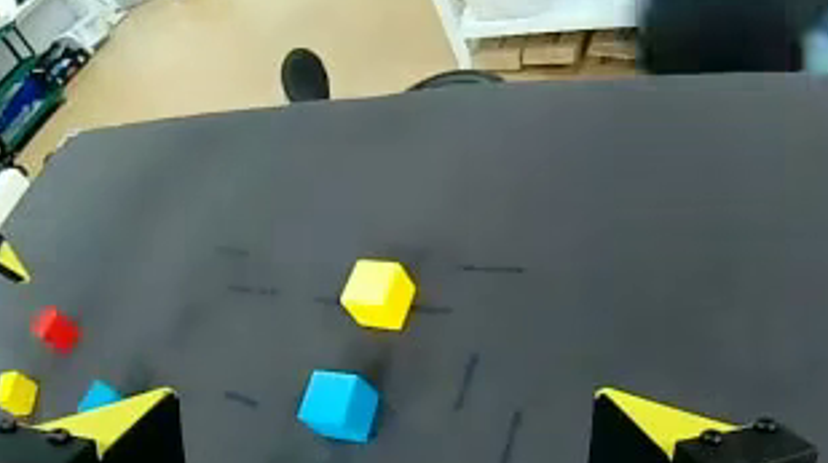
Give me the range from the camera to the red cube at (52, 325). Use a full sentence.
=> The camera is separated from the red cube at (52, 325) by 17.2 in.
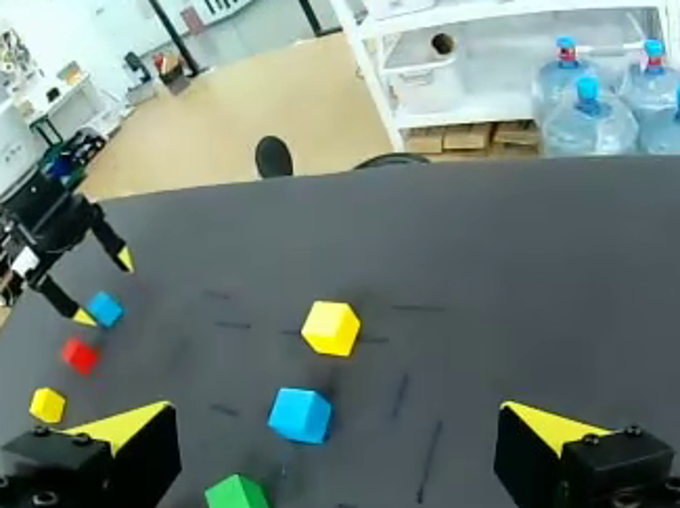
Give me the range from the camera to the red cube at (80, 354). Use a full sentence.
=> The camera is separated from the red cube at (80, 354) by 17.4 in.
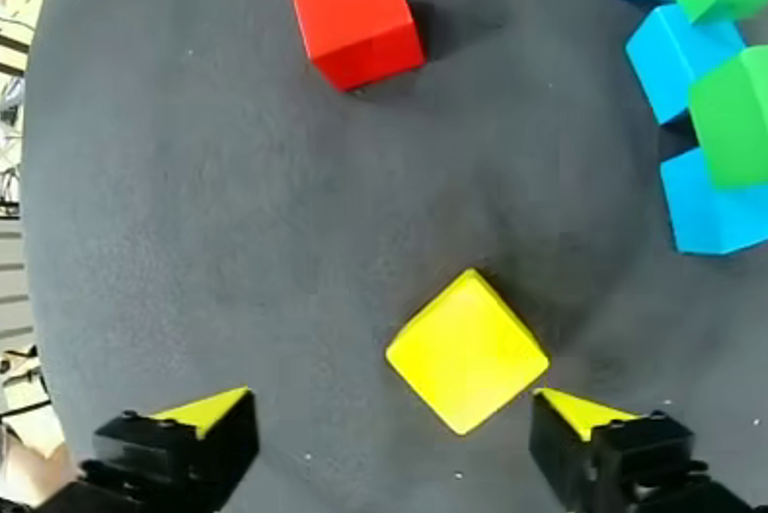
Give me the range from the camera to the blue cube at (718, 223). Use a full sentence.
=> The camera is separated from the blue cube at (718, 223) by 3.5 in.
